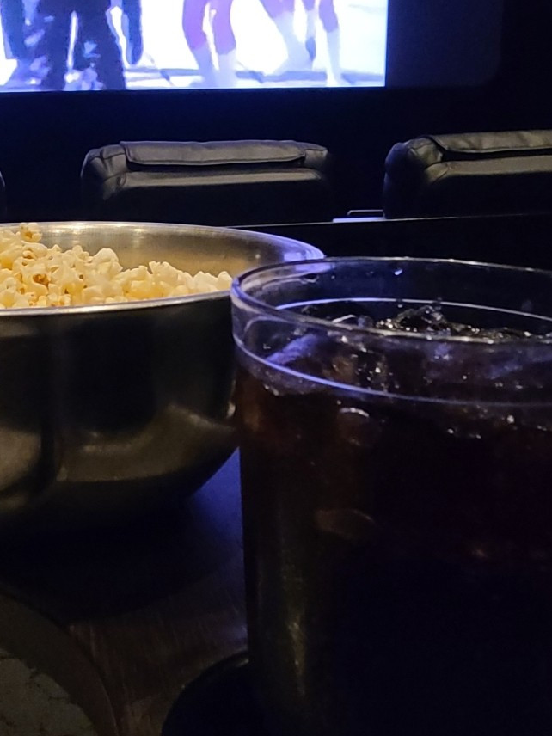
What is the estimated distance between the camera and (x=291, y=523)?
41cm

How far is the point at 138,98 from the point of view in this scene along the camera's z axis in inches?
180

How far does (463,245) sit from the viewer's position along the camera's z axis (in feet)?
5.19

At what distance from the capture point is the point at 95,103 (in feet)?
14.9

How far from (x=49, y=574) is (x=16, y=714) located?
3.97ft

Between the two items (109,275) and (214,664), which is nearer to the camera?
(214,664)

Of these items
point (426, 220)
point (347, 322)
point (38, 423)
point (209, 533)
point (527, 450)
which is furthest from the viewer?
point (426, 220)

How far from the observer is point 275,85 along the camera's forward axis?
4.64m

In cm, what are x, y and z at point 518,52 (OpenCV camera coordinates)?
(120, -159, 517)

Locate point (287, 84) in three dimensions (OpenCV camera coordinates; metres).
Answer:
(0.05, -1.33, 4.66)

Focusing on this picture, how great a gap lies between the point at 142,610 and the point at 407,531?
222 mm

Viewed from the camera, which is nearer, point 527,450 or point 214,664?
point 527,450

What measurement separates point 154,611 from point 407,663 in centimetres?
20

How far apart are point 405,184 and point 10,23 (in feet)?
9.12

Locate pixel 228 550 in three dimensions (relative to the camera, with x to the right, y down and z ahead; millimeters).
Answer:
(-31, 111, 627)

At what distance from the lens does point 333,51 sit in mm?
4696

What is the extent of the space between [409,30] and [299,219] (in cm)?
299

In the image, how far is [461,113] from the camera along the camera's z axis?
16.9 feet

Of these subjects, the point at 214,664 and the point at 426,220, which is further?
the point at 426,220

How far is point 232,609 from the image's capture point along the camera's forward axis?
0.56 m

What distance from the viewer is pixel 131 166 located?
218 centimetres

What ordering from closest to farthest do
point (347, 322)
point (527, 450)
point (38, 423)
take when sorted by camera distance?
point (527, 450)
point (347, 322)
point (38, 423)

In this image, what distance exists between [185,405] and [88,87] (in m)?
4.13
